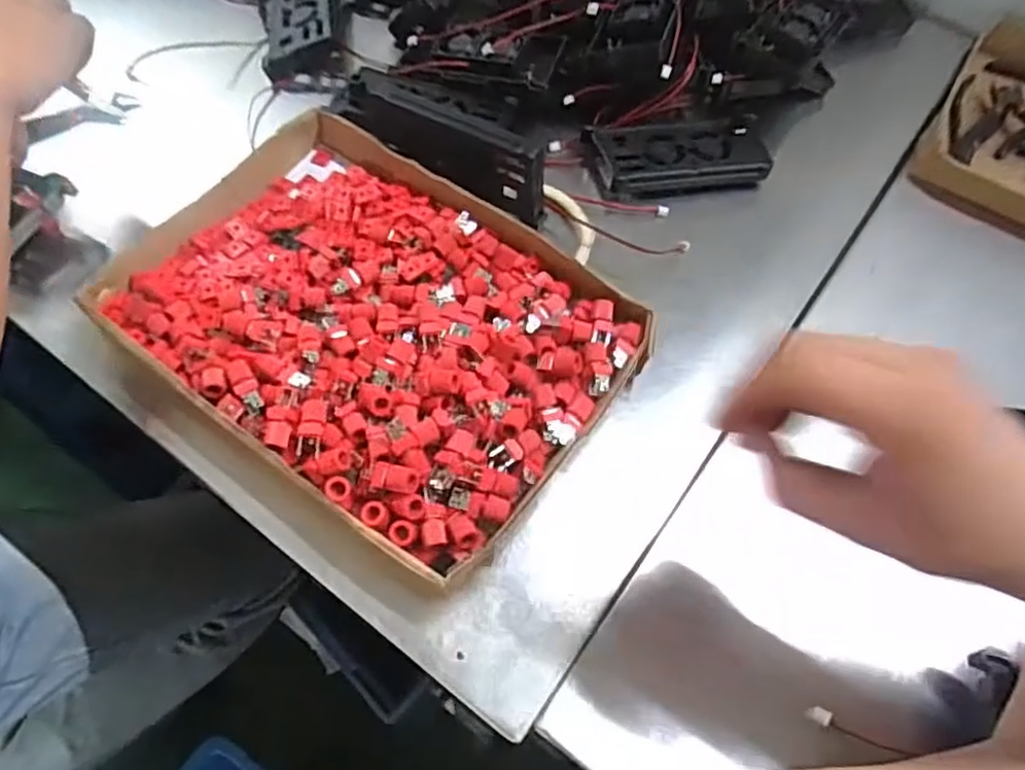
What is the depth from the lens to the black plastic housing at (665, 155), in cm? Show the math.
Edges: (586, 165), (770, 153)
Real span across the view ≈ 15.3 cm
Span in the image = √((770 − 586)² + (165 − 153)²) = 184 px
Focal length ≈ 680 px
Depth = focal length × real span / span in the image = 680 × 15.3 / 184 = 56.5 cm
